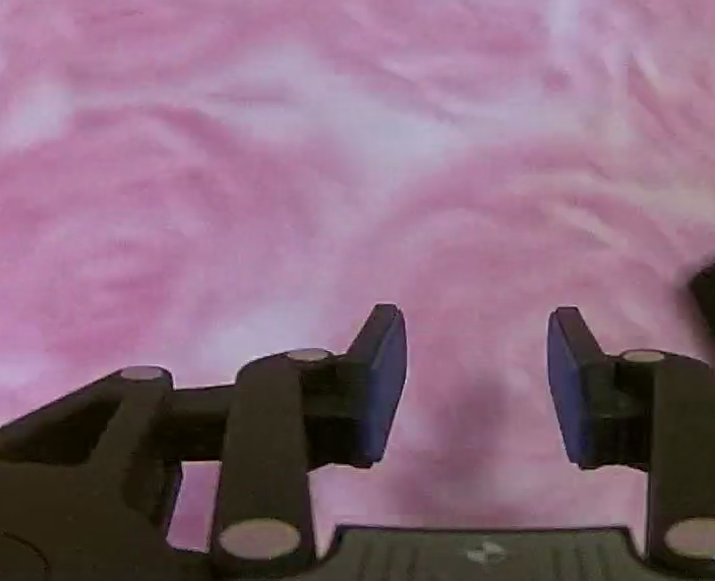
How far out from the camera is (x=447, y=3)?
0.812 ft

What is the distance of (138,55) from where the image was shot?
0.745 feet

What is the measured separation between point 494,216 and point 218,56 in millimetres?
100

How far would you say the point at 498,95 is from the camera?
23.2 cm

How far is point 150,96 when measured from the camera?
0.727 feet

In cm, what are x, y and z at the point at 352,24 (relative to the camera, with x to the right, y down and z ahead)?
(-0.3, -8.7, 24.0)

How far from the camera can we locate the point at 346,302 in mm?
199

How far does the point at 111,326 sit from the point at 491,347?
99 mm

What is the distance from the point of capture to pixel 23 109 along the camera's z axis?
215 mm

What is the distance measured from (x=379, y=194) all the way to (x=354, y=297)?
0.033 metres

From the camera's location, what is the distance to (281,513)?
7.4cm

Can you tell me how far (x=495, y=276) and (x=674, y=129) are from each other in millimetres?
85

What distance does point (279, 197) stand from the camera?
0.211 meters

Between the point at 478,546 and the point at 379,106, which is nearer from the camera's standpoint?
the point at 478,546

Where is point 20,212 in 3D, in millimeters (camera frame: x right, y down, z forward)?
(-96, -18, 201)

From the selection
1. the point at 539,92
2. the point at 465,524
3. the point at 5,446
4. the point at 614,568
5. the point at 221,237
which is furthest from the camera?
the point at 539,92

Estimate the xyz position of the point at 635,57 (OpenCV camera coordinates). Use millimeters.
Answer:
(96, -80, 243)

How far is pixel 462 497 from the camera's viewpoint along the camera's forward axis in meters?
0.180

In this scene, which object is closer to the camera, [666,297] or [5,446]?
[5,446]

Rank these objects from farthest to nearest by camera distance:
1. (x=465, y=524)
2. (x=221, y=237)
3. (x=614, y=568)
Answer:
(x=221, y=237) > (x=465, y=524) > (x=614, y=568)

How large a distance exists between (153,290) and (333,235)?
51 millimetres

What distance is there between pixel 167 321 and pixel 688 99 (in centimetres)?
18.2
